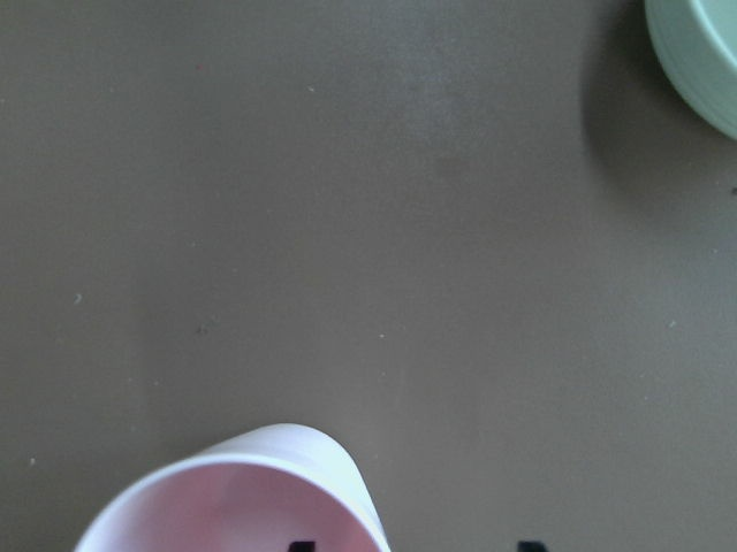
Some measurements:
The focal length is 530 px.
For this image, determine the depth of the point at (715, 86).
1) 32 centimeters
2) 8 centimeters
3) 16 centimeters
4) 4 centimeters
3
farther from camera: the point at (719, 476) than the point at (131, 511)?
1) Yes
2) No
1
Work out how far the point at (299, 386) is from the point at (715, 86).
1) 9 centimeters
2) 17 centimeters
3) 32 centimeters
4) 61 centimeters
2
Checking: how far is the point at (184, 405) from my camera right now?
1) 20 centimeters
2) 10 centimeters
1
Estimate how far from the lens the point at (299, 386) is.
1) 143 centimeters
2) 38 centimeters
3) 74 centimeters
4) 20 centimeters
4
